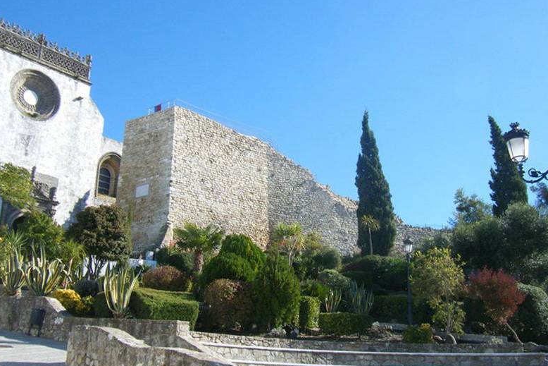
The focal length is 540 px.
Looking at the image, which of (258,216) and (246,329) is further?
(258,216)

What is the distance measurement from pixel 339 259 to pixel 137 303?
13983 mm

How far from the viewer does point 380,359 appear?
35.7ft

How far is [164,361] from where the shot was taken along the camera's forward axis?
585cm

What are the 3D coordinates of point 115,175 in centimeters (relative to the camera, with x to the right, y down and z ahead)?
(-866, -38, 2930)

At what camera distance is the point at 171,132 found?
25.9m

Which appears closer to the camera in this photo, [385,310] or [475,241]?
[385,310]

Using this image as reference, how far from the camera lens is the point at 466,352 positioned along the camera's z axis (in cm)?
1223

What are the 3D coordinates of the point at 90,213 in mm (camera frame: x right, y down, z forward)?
(-6197, 1024, 18052)

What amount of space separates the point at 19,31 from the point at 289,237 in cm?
1569

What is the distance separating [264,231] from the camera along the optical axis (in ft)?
95.7

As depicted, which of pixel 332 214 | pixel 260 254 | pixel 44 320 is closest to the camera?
pixel 44 320

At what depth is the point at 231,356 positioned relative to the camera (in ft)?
32.9

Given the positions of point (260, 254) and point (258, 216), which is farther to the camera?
point (258, 216)

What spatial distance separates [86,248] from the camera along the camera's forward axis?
1729cm

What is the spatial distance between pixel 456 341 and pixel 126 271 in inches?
334

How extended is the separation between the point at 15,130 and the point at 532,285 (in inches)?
843

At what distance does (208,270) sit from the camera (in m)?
13.2

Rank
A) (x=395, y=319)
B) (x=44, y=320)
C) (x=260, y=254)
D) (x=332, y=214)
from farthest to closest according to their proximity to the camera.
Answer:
(x=332, y=214) → (x=395, y=319) → (x=260, y=254) → (x=44, y=320)

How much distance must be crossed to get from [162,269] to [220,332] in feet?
14.7

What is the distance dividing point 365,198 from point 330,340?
49.0 ft

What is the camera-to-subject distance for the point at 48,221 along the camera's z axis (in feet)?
59.5

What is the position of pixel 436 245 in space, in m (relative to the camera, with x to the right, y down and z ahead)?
(6.92, 2.64, 22.94)
